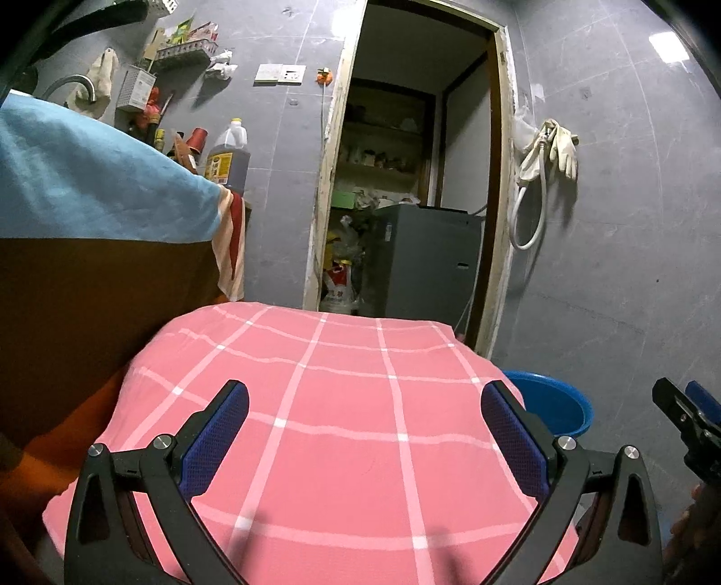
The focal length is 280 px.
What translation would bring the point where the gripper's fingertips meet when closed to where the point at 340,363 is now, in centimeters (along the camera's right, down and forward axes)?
(-2.6, 4.0, 20.7)

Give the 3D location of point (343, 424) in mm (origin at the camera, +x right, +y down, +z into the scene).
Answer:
(-16, 105, 222)

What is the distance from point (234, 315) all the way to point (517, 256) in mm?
1019

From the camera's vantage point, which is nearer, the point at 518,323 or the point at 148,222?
the point at 148,222

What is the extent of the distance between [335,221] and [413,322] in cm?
148.0

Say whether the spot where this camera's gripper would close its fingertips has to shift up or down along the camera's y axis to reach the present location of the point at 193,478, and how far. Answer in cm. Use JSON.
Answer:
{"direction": "down", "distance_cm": 1.7}

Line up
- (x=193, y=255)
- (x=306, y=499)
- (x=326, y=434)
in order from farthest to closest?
(x=193, y=255) → (x=326, y=434) → (x=306, y=499)

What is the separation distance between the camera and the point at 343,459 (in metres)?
0.185

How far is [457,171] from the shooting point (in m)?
1.657

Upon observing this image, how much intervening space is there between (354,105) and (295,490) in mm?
2449

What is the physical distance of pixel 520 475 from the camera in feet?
0.217

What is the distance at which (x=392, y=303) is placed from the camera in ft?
4.330

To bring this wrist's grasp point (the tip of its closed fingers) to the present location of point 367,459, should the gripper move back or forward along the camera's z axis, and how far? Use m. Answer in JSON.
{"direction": "forward", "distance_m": 0.057}

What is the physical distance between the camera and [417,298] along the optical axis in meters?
1.342

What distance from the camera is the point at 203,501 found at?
0.385 feet

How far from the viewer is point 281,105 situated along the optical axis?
0.717 metres

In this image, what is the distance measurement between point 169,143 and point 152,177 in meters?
0.731

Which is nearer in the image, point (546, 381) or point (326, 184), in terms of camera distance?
point (546, 381)

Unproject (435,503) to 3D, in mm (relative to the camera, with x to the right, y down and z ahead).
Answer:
(51, 137, 148)

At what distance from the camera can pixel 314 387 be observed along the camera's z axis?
265 millimetres

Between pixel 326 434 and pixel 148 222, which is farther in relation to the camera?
pixel 148 222

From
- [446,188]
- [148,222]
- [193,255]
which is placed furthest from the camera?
[446,188]

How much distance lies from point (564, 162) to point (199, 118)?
1.245 metres

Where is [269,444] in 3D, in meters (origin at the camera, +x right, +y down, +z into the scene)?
(-0.072, 0.109, 0.185)

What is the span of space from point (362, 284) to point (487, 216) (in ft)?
3.013

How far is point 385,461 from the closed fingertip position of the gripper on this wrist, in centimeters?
10.5

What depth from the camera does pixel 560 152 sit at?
638 millimetres
